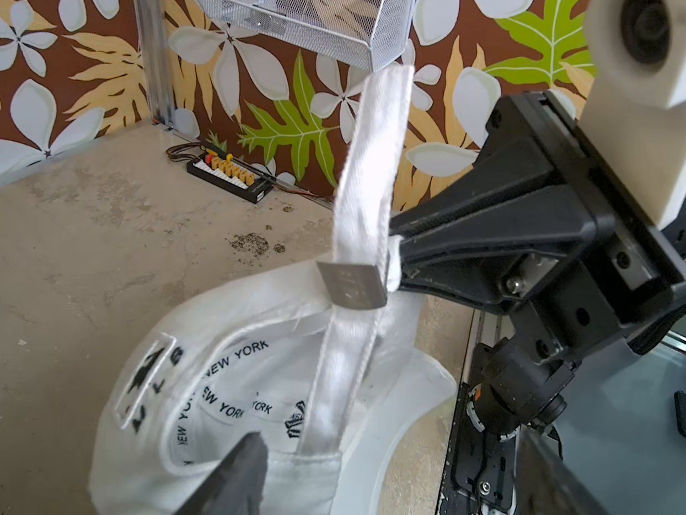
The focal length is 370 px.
- How should the TCP move, along its own three axes, to reach the flat metal buckle?
1. 0.013 m left, 0.027 m up, 0.034 m forward
2. 0.013 m left, 0.027 m down, 0.034 m forward
- 1. 0.013 m left, 0.027 m up, 0.034 m forward
